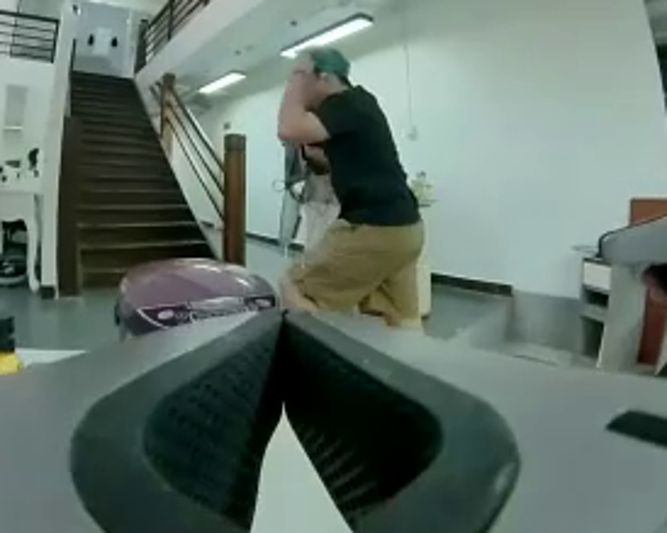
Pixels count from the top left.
Find out if the surface at (429, 6) is farther than 6 metres from the camera
Write 1 for yes and 0 for no. Answer: 0
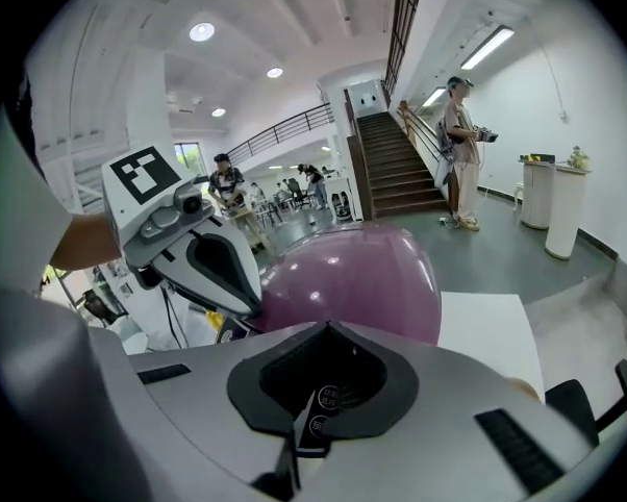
Find out if the surface at (400, 175) is farther than 2 metres from the camera
Write 1 for yes and 0 for no. Answer: 1
